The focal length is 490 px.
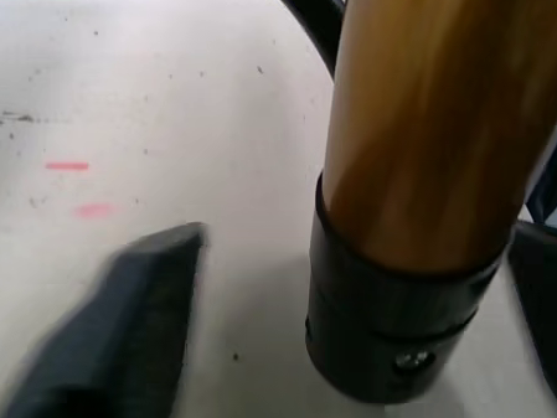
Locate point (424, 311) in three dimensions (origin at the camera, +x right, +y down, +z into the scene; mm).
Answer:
(21, 15, 71)

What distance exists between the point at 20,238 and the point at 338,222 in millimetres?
88

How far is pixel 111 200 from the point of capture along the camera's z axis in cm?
13.4

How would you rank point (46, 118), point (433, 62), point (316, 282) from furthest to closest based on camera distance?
1. point (46, 118)
2. point (316, 282)
3. point (433, 62)

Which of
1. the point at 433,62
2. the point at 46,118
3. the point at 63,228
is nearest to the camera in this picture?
the point at 433,62

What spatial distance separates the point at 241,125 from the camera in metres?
0.16

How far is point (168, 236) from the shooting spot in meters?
0.09

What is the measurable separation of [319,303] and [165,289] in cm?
2.7

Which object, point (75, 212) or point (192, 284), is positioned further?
point (75, 212)

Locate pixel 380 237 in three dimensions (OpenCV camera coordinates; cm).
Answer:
(1.4, 0.4, 6.7)

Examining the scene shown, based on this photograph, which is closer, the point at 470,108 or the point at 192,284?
the point at 470,108

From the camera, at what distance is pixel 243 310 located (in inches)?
4.22

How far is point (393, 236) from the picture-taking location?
0.216ft

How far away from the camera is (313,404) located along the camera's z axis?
0.10 meters

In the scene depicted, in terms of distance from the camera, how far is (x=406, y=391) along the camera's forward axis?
0.294 ft

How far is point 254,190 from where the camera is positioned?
14.0 cm

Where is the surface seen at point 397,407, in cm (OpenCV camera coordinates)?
(2.3, 3.9, 9.7)

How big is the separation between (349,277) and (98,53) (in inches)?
5.93

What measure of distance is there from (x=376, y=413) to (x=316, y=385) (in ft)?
0.04

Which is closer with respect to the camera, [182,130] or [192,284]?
[192,284]

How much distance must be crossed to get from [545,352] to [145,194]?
0.338ft

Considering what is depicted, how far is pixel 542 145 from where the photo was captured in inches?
2.45
